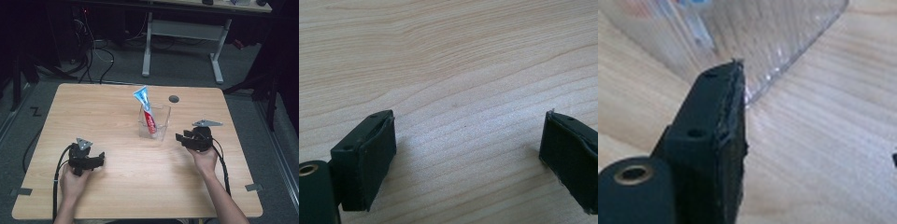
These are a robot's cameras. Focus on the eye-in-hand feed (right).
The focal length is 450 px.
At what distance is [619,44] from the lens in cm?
22.7

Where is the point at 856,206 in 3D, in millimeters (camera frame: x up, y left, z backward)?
(-33, -39, -158)

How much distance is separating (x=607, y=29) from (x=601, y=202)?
0.185m

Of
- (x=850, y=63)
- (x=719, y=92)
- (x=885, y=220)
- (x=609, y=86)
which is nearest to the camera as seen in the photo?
(x=719, y=92)

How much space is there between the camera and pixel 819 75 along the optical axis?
0.189 m

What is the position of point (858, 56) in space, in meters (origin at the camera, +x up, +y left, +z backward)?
(0.024, -0.048, -0.189)

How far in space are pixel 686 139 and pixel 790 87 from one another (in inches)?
4.70

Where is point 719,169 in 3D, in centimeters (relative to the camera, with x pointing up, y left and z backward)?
(-0.9, 0.4, -7.7)

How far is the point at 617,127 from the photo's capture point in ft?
0.662

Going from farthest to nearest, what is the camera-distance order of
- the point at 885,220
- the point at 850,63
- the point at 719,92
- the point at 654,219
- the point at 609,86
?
the point at 609,86, the point at 850,63, the point at 885,220, the point at 719,92, the point at 654,219

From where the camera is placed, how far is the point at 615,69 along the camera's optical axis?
0.220m

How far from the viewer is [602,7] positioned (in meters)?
0.214

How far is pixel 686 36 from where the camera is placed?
5.72 inches

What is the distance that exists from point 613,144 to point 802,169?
0.082 metres

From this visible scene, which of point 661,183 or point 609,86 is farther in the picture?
point 609,86

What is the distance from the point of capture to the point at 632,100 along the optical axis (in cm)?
20.7

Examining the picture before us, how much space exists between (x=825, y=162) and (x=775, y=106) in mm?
33

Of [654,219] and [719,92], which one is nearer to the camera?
[654,219]

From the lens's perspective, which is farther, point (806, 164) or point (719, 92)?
point (806, 164)

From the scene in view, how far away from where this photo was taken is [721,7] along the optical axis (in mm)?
140

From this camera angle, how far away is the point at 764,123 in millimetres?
184

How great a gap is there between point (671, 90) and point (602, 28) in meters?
0.061
